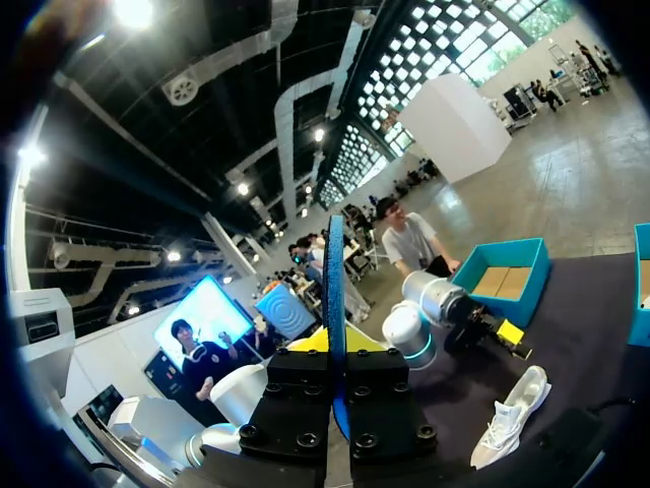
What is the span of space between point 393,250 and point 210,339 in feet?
6.30

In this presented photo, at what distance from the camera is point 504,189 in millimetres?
2869

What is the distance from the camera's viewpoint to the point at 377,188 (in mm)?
7115

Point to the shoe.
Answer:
(513,412)

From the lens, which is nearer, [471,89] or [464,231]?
[464,231]

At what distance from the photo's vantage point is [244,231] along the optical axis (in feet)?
23.63

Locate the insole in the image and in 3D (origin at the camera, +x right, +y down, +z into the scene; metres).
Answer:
[336, 295], at (-0.001, 0.021, 0.097)

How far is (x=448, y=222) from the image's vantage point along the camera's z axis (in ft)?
12.42

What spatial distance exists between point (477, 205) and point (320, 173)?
557.4cm

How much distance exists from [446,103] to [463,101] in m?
0.57

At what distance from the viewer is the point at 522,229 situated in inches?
73.22

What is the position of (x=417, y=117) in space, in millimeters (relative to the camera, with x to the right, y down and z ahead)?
(2154, -3624, 4767)

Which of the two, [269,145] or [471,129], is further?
[269,145]

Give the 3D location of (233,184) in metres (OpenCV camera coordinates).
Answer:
(-3.240, -1.993, 5.754)

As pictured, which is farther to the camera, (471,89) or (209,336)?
(471,89)

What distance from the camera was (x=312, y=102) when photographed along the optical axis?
5012 mm

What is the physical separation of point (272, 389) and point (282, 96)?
222.18 inches

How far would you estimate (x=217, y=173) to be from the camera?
5.03 metres

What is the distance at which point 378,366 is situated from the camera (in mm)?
77
